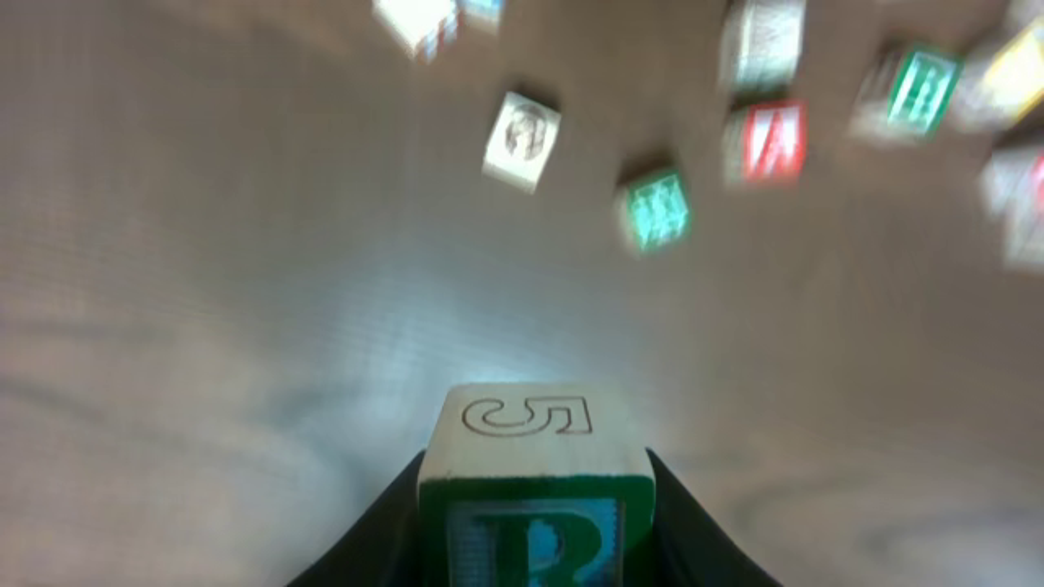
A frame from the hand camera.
how wide the green-topped cube near [654, 206] is in centimeters? Tell me briefly.
3.4 centimeters, roughly.

Report the point-to-point distance between the cow cube near [767, 137] and the green-topped cube near [654, 206]. Answer in centimeters. Tell me briefly.
About 6.6 centimeters apart.

How far does the cow cube near [767, 137] lie from the point of view of this shot in centimeters? Tell me briefly.
Around 26.7 centimeters.

